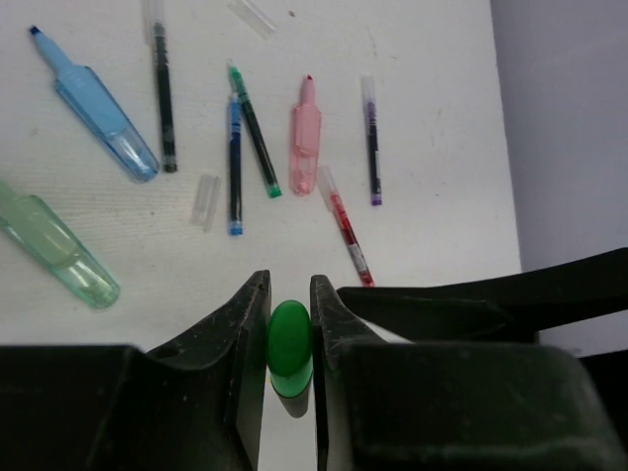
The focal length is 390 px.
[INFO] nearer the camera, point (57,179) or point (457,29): Point (57,179)
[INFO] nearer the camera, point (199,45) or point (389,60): Point (199,45)
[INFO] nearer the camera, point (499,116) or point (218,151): Point (218,151)
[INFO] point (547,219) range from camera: 62.6 cm
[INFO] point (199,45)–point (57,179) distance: 15.5 cm
